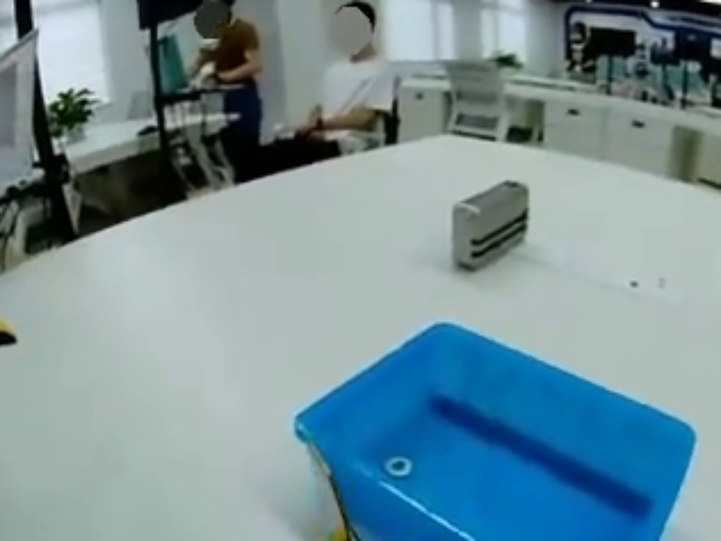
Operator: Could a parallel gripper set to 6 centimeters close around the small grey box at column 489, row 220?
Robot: no
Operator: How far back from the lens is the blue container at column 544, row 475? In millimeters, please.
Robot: 244 millimeters
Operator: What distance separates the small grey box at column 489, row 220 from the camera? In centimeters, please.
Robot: 46.0 centimeters
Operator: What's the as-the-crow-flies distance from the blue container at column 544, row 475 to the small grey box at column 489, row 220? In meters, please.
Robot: 0.283 meters
